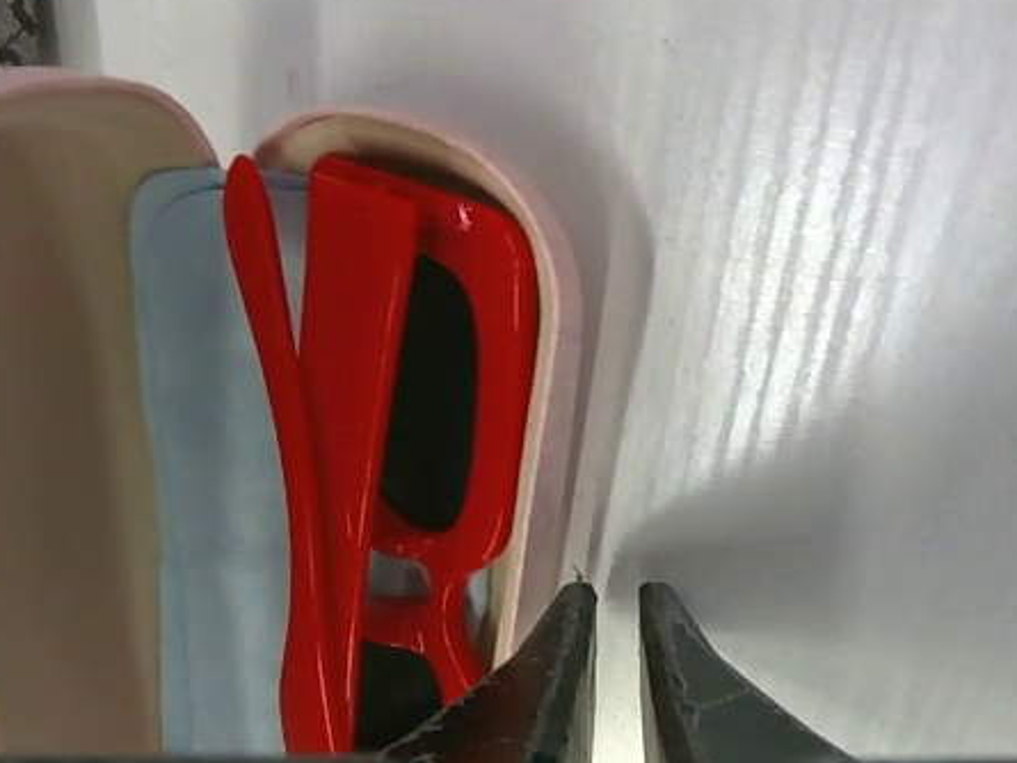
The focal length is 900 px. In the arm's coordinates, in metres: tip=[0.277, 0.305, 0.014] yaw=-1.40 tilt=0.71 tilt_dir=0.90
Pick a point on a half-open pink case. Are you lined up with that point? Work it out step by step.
Half-open pink case: pixel (26, 485)
Going straight down, the gripper lands at: (629, 589)
Gap right in the picture ≈ -0.061 m
Gap up in the picture ≈ 0.027 m
Picture right, in the arm's axes = (cos(yaw), sin(yaw)) = (cos(-1.40), sin(-1.40)) = (0.170, -0.985)
Picture up, in the arm's axes = (-sin(yaw), cos(yaw)) = (0.985, 0.170)
Move = gap right × picture right + gap up × picture up = -0.061 × (0.170, -0.985) + 0.027 × (0.985, 0.170) = (0.016, 0.065) m
Target = tip + move = (0.277, 0.305) + (0.016, 0.065) = (0.293, 0.370) m
Distance to move = √(0.016² + 0.065²) = 0.067 m
Lined up (within 0.02 m)? 0.067 ≥ 0.02, so no
